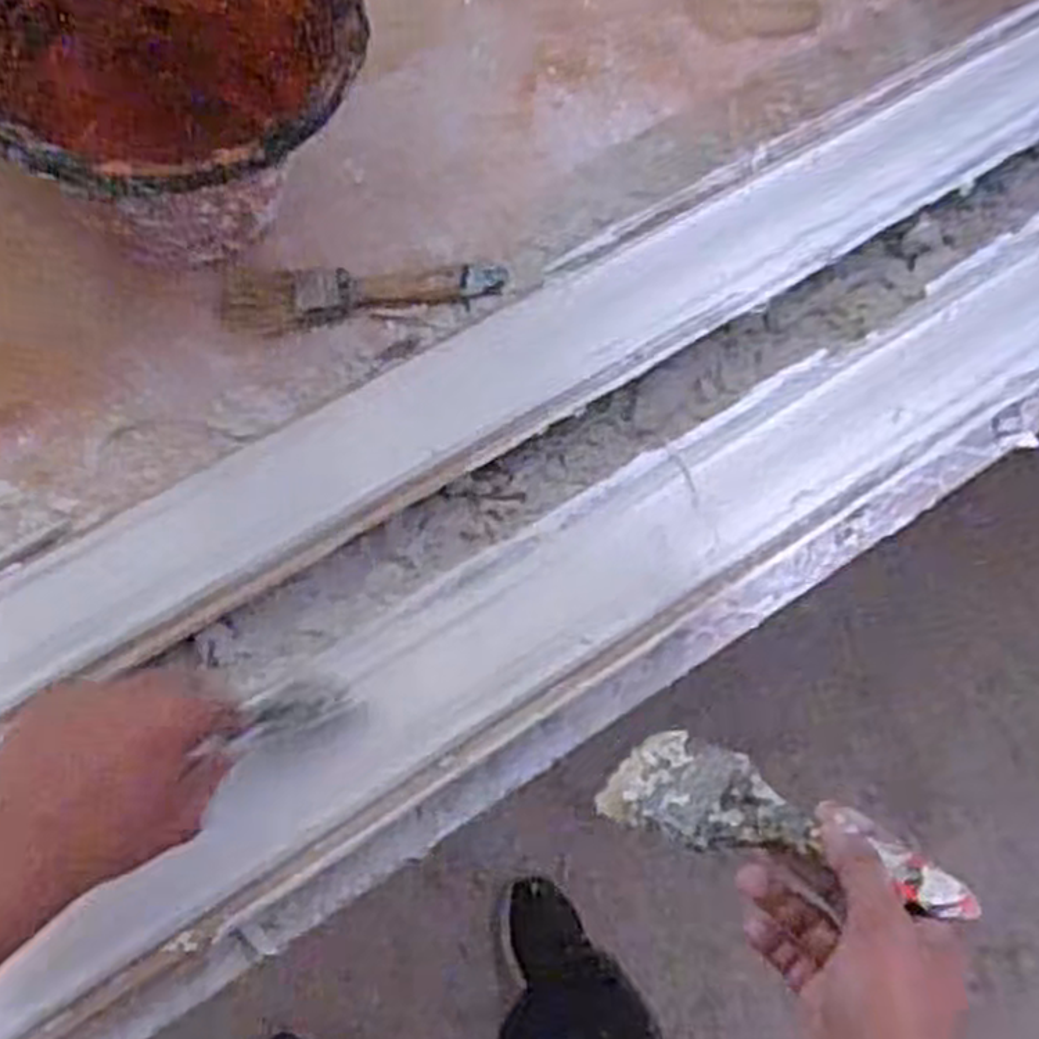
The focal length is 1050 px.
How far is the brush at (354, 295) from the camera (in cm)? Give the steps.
Edge pixels: (219, 300), (499, 293)
Real size parallel to the image plane ≈ 19.7 cm
Size in pixels = √((499 - 219)² + (300 - 293)²) = 280 px
Distance = focal length · real size / size in pixels = 1050 · 19.7 / 280 = 73.9 cm
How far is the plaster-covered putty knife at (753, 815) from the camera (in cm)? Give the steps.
Edge pixels: (606, 778), (979, 903)
Real size parallel to the image plane ≈ 19.5 cm
Size in pixels = √((979 - 606)² + (903 - 778)²) = 393 px
Distance = focal length · real size / size in pixels = 1050 · 19.5 / 393 = 52.1 cm
